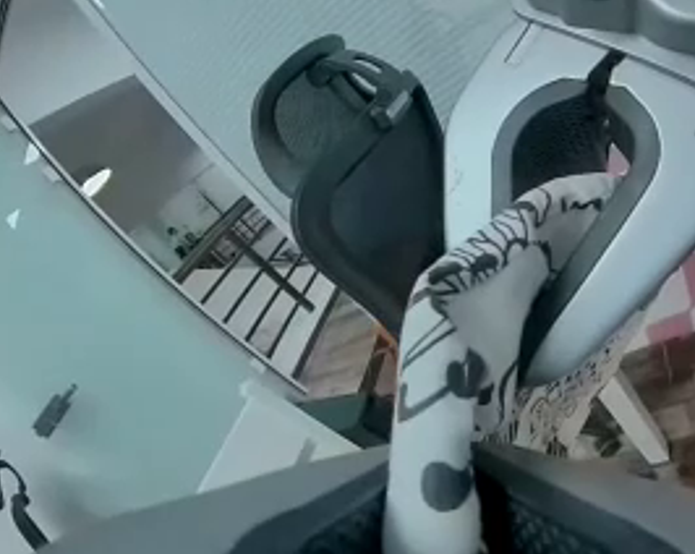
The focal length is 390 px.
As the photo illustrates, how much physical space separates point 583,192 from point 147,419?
200.1cm

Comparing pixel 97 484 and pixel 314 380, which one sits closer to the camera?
pixel 97 484

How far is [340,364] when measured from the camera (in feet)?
7.622

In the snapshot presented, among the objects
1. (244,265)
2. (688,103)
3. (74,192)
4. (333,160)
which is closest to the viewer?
(688,103)

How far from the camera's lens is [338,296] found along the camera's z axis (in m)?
2.994

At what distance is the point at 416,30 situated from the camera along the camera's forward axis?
84.0 cm

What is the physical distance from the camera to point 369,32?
88.5 cm

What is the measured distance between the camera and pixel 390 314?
1.897 feet

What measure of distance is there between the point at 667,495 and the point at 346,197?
1.610 feet

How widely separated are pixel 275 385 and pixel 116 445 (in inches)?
35.31

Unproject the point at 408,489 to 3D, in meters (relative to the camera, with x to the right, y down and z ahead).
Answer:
(0.011, 0.041, 0.071)

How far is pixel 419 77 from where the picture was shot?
914mm

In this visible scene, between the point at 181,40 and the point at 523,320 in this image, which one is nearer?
the point at 523,320

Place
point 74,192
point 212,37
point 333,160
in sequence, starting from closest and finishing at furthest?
point 333,160
point 212,37
point 74,192

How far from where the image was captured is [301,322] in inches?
114.63

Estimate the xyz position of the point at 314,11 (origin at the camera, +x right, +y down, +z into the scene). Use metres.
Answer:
(-0.108, -0.675, 0.897)

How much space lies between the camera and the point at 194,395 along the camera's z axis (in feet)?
6.227

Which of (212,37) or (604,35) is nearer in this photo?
(604,35)

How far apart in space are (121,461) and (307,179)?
1706 mm

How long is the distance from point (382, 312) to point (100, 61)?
2.663 m

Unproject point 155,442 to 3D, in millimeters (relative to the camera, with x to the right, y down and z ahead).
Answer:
(-881, 742, 1695)

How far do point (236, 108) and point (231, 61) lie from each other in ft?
0.476

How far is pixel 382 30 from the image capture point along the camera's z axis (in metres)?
0.871
